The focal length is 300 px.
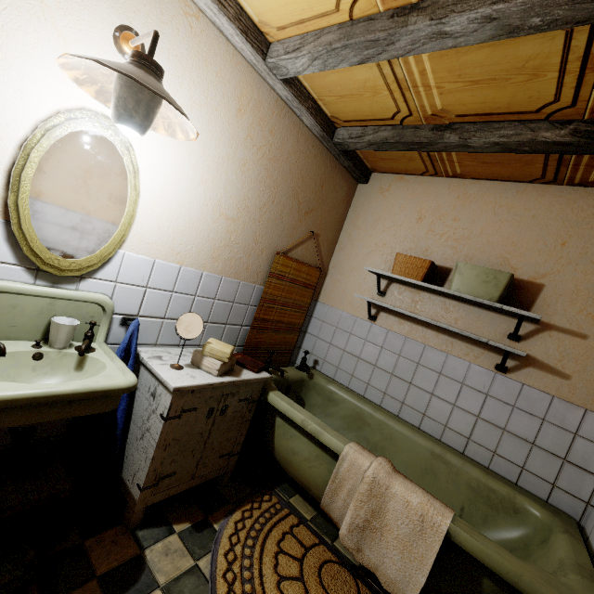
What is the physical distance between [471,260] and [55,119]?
2.78 m

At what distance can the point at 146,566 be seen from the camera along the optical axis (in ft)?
4.99

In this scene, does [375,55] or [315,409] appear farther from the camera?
[315,409]

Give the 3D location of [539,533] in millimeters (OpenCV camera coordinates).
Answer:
(1509, 1469, 1847)

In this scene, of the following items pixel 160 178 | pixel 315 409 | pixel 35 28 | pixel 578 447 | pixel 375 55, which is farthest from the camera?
pixel 315 409

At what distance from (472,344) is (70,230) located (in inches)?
108

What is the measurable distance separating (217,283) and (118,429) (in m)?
1.08

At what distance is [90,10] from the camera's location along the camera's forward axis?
4.11 ft

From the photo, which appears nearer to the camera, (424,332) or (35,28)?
(35,28)

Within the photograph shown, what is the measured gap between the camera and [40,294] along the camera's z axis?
139 centimetres

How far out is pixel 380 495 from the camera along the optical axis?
5.22ft

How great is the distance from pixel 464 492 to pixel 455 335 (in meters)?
1.13

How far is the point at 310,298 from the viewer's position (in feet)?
10.2

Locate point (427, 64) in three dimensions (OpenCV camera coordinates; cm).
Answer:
(68, -122, 156)

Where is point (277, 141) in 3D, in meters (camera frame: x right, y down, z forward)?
(-0.14, -1.15, 2.20)

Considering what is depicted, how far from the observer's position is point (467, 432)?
2303 millimetres

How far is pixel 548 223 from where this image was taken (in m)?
2.20

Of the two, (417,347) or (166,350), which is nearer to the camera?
(166,350)

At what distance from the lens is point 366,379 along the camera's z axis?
283 cm

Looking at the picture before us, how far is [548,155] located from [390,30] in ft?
4.51

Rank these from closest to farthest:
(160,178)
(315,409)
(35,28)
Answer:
1. (35,28)
2. (160,178)
3. (315,409)

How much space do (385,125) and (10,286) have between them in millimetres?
2454

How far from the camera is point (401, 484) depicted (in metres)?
1.58
